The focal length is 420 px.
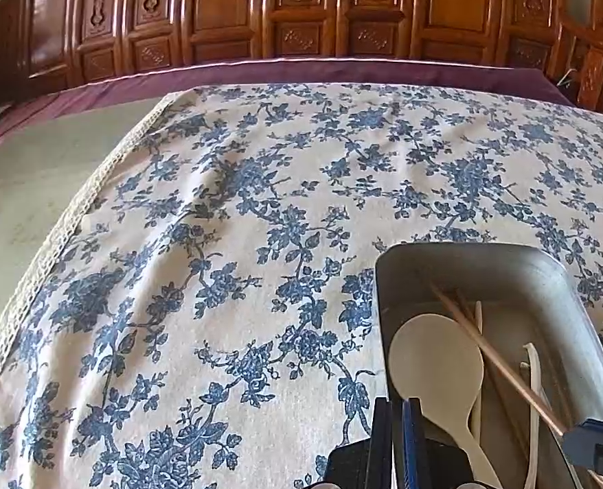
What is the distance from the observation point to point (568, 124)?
0.54 meters

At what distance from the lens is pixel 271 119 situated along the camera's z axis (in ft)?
1.78

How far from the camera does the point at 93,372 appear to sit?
25.9cm

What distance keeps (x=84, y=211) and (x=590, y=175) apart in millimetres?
580

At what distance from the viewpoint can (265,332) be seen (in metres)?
0.28

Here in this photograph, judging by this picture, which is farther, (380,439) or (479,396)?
(479,396)

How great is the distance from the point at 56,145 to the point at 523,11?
1.27 metres

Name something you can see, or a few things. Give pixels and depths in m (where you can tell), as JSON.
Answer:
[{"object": "chopstick", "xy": [502, 370], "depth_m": 0.217}, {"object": "bare glass tabletop", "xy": [7, 224]}]

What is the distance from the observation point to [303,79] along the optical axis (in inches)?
40.26

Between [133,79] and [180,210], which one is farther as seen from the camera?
[133,79]

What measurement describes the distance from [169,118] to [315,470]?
1.700 feet

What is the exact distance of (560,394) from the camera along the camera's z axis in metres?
0.21

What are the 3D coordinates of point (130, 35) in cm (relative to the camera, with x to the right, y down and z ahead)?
(-61.5, -71.6, 123.4)

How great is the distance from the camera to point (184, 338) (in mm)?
278

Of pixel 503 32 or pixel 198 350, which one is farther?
pixel 503 32

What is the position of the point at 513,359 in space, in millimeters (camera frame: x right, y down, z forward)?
(133, 72, 237)

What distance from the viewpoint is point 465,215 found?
1.177 ft

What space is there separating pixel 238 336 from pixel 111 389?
9.6cm
